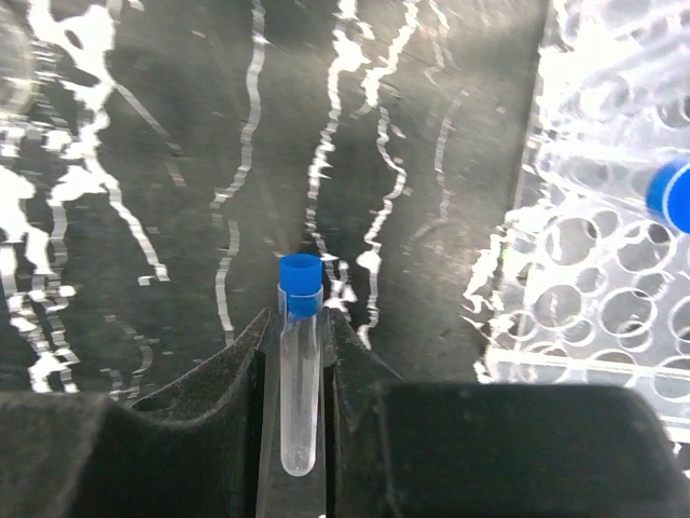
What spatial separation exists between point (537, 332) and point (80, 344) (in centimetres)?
18.2

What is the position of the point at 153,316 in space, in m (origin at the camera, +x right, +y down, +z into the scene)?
(-0.077, 0.023, 0.184)

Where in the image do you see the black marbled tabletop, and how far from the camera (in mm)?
(135, 194), 169 mm

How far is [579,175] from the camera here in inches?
6.04

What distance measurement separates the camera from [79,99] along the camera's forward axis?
160mm

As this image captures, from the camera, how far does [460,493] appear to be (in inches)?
1.18

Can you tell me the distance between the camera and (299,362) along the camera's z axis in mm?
146

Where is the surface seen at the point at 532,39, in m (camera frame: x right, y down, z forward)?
(0.056, -0.066, 0.144)

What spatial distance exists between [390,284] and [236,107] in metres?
0.08

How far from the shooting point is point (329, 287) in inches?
6.85

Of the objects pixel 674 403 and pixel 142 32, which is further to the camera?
pixel 674 403

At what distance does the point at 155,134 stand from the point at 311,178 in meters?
0.06

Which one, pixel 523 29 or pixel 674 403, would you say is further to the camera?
pixel 674 403

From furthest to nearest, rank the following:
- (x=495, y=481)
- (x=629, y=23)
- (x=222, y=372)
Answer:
(x=629, y=23) → (x=222, y=372) → (x=495, y=481)

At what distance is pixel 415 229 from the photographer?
0.17 metres

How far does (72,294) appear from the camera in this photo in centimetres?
18.4

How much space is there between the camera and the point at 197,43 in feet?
0.50

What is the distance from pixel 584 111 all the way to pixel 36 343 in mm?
226

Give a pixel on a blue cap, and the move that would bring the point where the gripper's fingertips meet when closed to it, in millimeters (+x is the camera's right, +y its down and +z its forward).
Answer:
[301,276], offset (2, -14, -12)

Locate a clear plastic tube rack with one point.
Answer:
[620,324]
